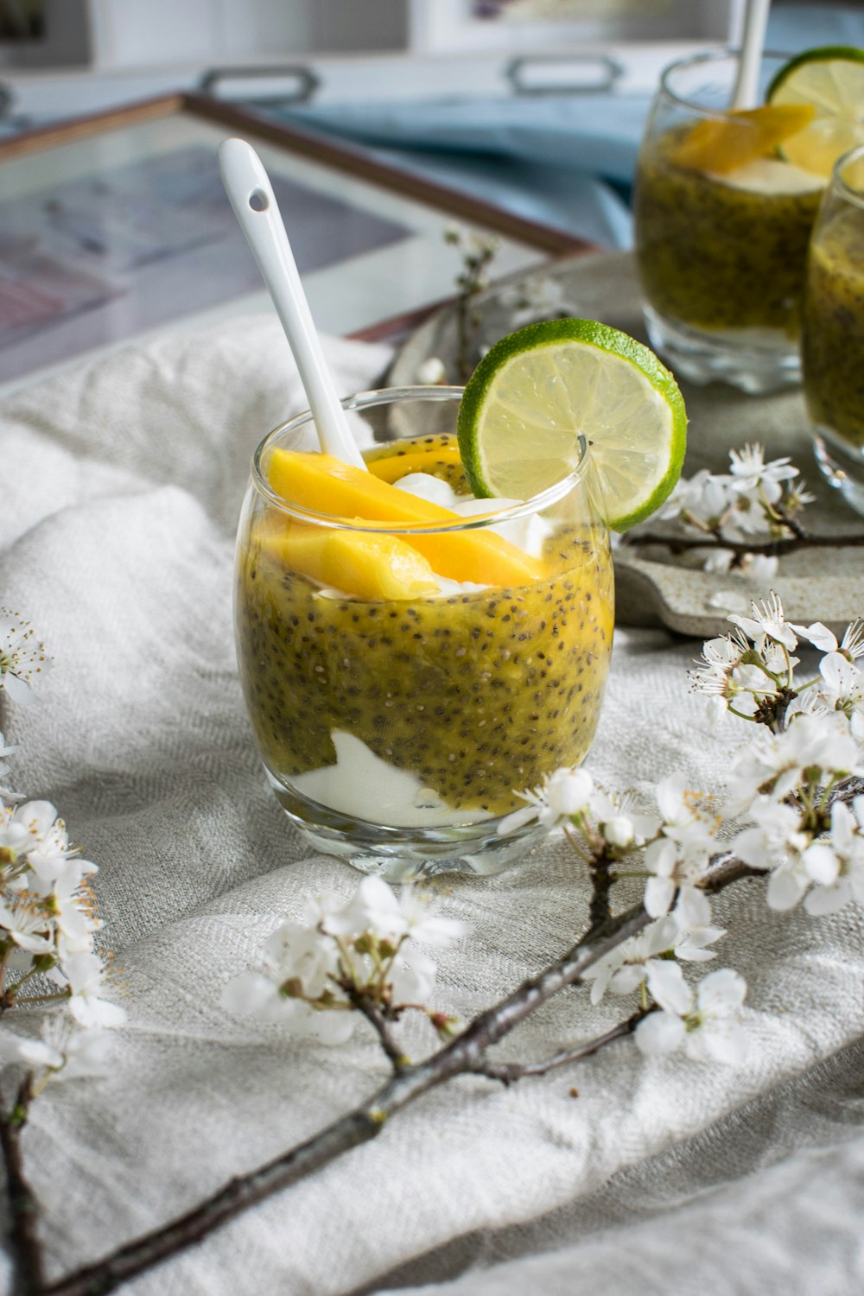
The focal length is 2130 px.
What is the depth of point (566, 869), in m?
0.485
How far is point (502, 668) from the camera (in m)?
0.440
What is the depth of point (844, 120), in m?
0.650
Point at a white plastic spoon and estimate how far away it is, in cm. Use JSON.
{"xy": [287, 290], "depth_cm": 46.1}
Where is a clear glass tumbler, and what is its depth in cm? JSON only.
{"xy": [417, 644], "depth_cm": 43.3}
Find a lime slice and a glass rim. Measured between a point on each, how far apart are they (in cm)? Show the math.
Lime slice: pixel (568, 407), depth ≈ 46.9 cm
Glass rim: pixel (404, 528), depth ≈ 42.9 cm
Difference across the image ≈ 4.6 cm
Depth difference = 46.9 − 42.9 = 4.0 cm
Total distance = √(difference across the image² + depth difference²) = √(4.6² + 4.0²) = 6.1 cm
